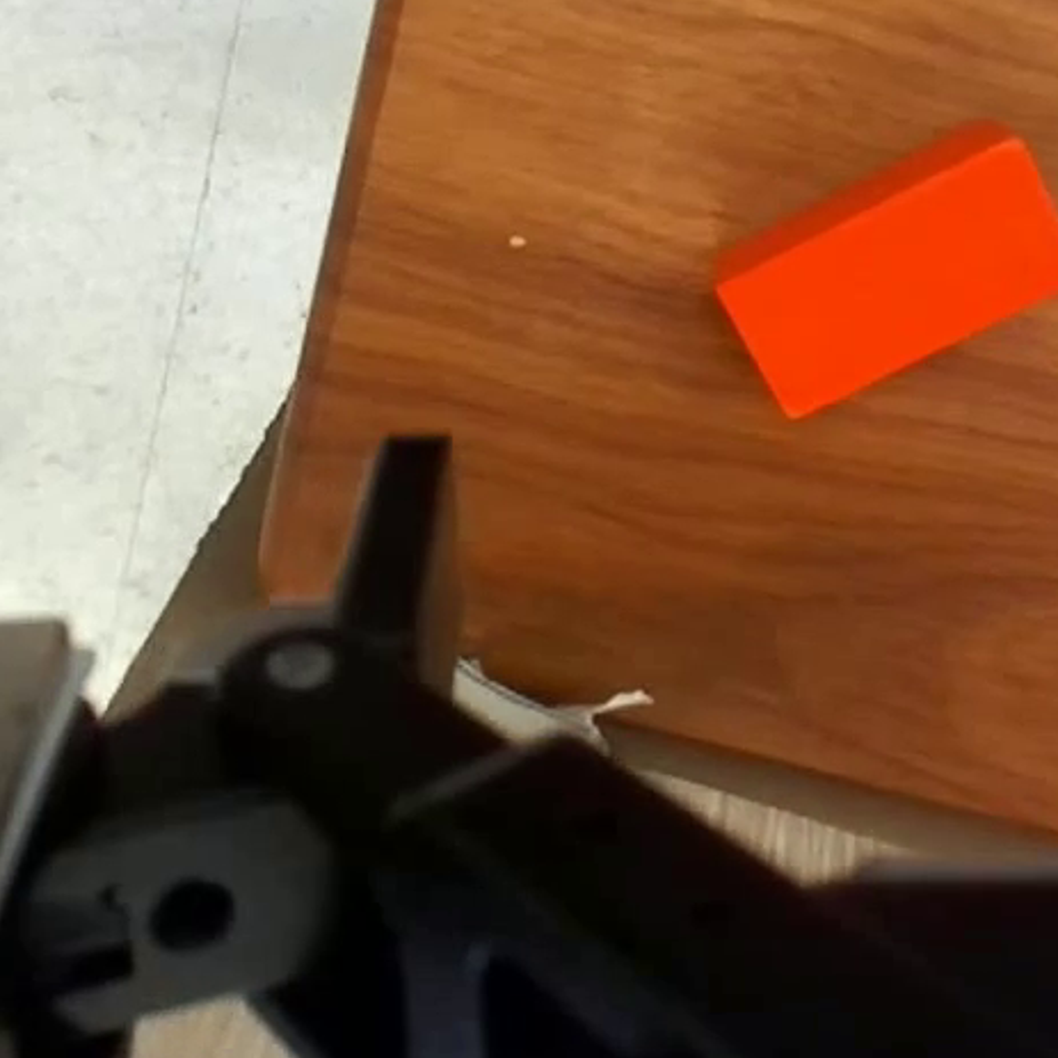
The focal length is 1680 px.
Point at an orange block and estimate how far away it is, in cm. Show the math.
Location: (924, 257)
Edges: (746, 342), (1046, 192)
Size in the image = sqrt((1046 - 746)^2 + (342 - 192)^2) = 335 px
Real size ≈ 6.0 cm
Depth = focal length * real size / size in the image = 1680 * 6.0 / 335 = 30.1 cm
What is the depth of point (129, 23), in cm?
110.0
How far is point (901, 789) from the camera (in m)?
0.358
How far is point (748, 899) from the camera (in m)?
0.085
